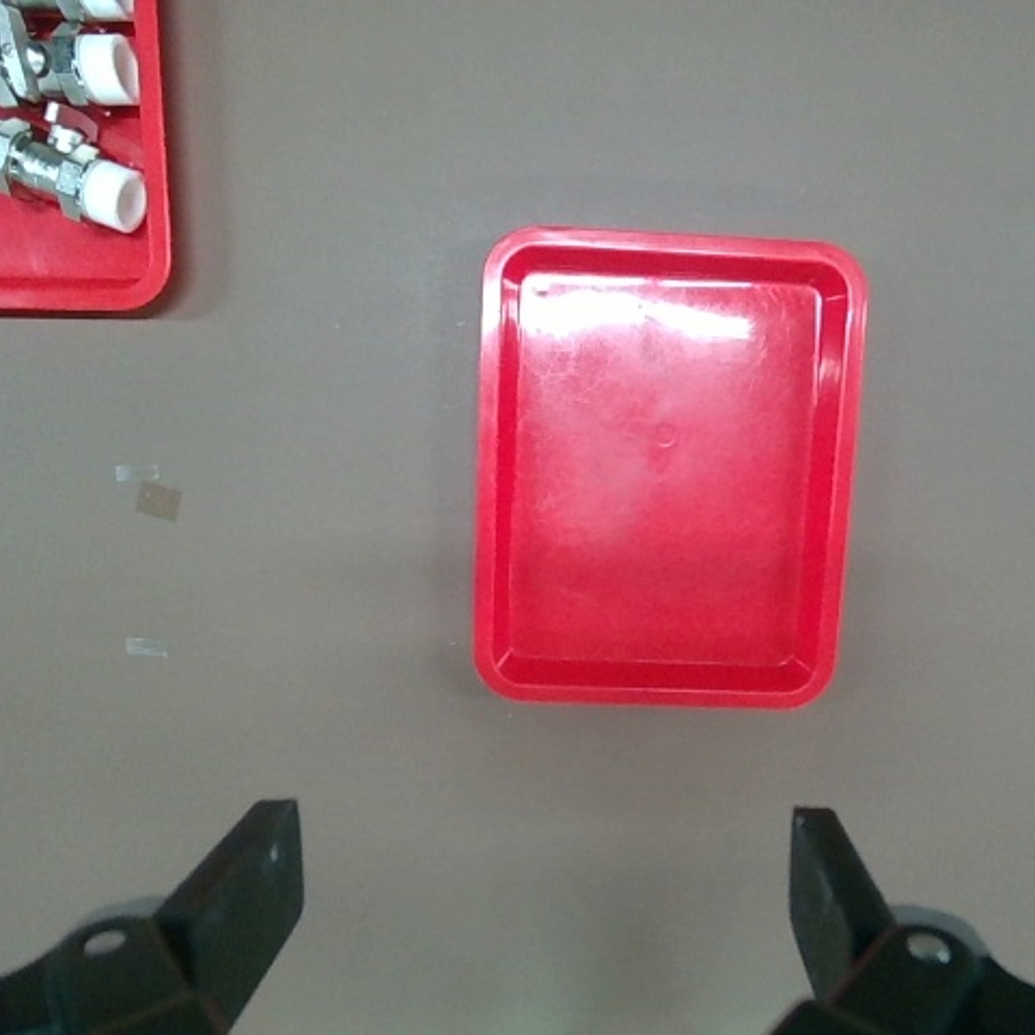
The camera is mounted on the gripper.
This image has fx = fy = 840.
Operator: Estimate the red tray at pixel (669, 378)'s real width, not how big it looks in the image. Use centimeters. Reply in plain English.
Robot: It's about 26 cm across.
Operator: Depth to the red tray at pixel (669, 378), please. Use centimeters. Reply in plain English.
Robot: Somewhere near 60 cm.
